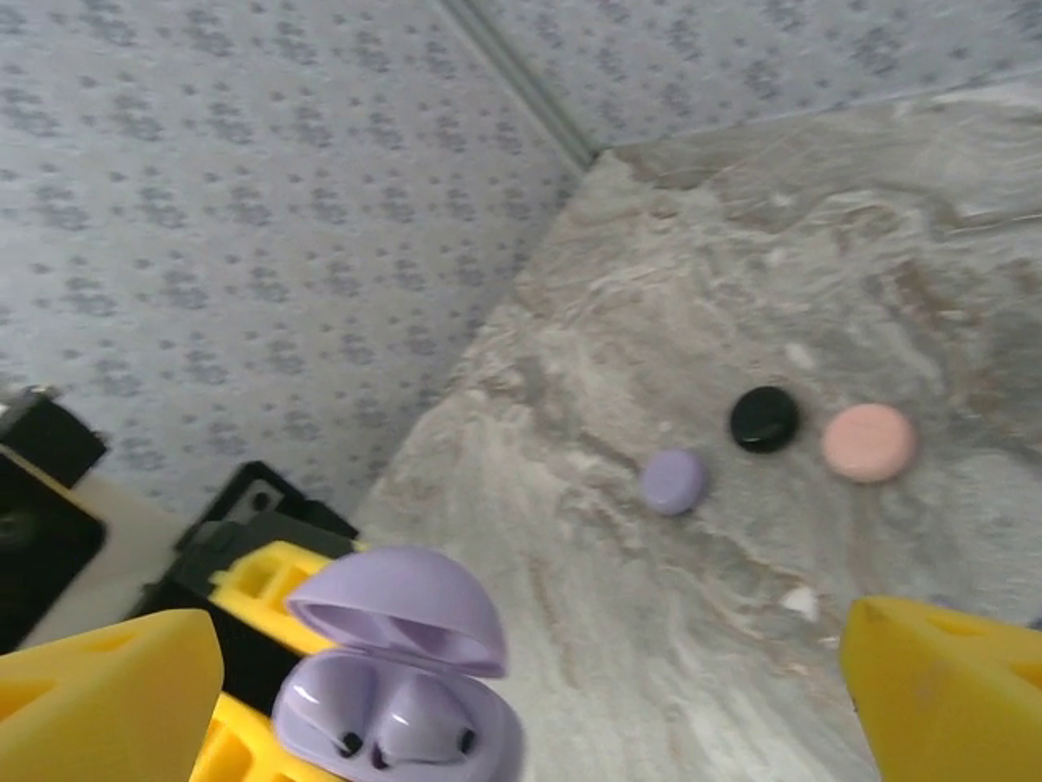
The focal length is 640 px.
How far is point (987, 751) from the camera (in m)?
0.066
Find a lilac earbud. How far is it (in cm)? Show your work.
Pixel: (425, 725)
Edge pixels: (382, 722), (468, 717)
Size in pixels = √((468 − 382)² + (722 − 717)²) = 86 px
True size ≈ 1.4 cm
Depth = focal length × true size / size in pixels = 640 × 1.4 / 86 = 10.4 cm
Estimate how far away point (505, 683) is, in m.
0.476
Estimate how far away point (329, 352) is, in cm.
78.0
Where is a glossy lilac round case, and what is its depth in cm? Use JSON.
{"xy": [385, 707], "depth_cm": 10.6}
